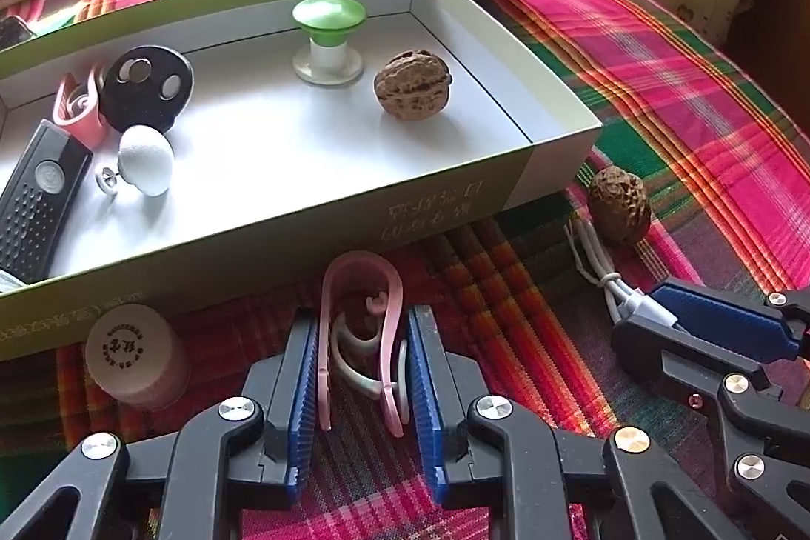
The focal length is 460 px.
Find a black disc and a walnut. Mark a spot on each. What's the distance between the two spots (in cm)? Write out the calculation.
Black disc: pixel (144, 87), depth ≈ 16.8 cm
Walnut: pixel (411, 84), depth ≈ 17.2 cm
Difference across the image ≈ 10.8 cm
Depth difference = 17.2 − 16.8 = 0.4 cm
Total distance = √(difference across the image² + depth difference²) = √(10.8² + 0.4²) = 10.8 cm
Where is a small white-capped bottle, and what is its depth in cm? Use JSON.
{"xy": [136, 355], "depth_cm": 10.2}
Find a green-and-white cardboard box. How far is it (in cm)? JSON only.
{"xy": [229, 235], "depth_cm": 10.8}
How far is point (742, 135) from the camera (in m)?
0.218
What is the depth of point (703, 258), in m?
0.156
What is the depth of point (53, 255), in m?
0.127
